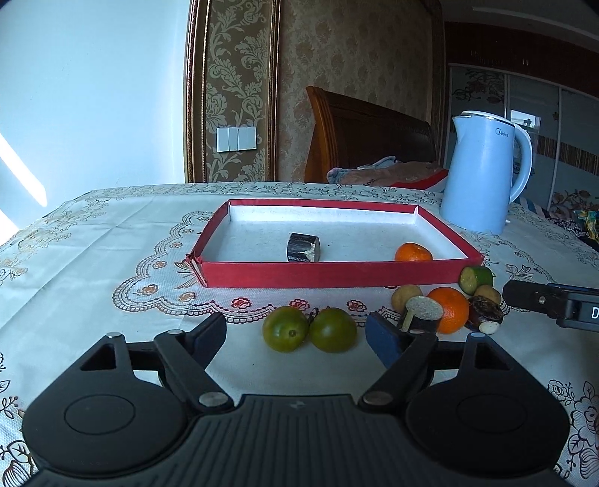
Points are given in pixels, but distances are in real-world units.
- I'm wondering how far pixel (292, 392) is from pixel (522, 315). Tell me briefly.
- It comes to 26.2cm.
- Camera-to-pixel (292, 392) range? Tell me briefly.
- Estimated at 16.4cm.
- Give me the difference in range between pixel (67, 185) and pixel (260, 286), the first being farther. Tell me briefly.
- 38.5cm farther.
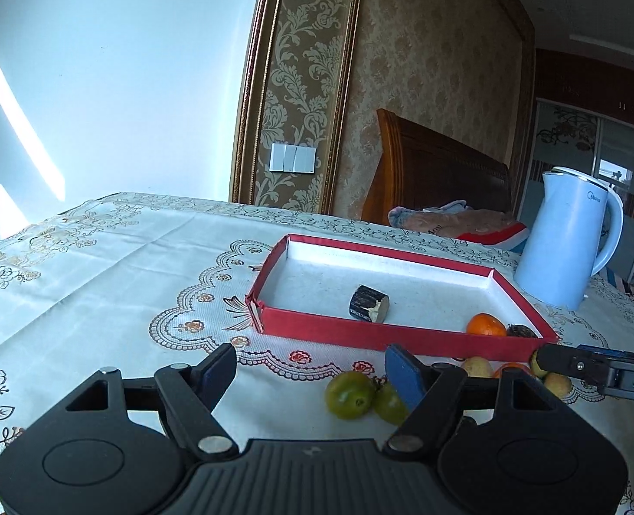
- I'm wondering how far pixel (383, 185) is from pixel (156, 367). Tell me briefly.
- It comes to 123.6cm.
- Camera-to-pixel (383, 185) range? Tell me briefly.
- Estimated at 131.9cm.
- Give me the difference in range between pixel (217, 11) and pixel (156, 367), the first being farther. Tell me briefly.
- 51.0cm farther.
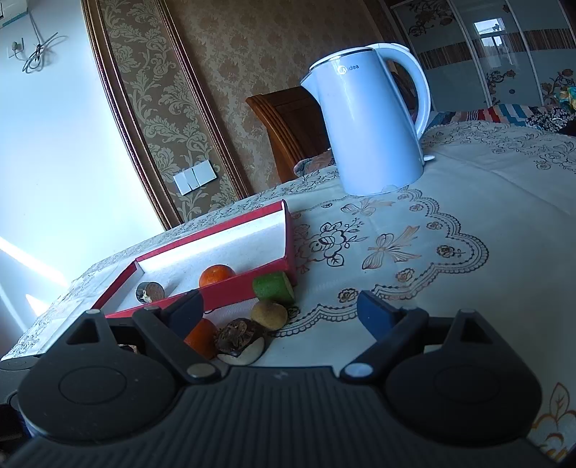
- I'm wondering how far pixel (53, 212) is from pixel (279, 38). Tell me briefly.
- It comes to 155.6cm.
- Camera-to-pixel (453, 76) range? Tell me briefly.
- Estimated at 246.0cm.
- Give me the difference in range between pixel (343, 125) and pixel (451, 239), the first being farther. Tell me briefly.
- 17.2cm farther.
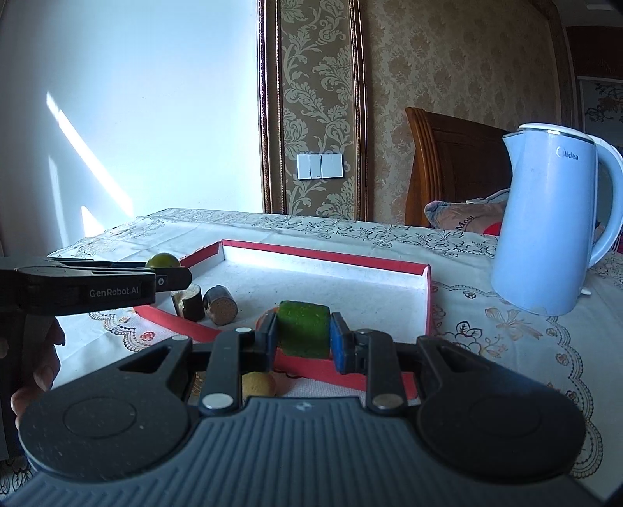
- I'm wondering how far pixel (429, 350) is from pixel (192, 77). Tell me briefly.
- It comes to 108.3cm.
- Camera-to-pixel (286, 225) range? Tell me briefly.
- Estimated at 65.2cm.
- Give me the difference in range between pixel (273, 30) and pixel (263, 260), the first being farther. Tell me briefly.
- 38.2cm farther.
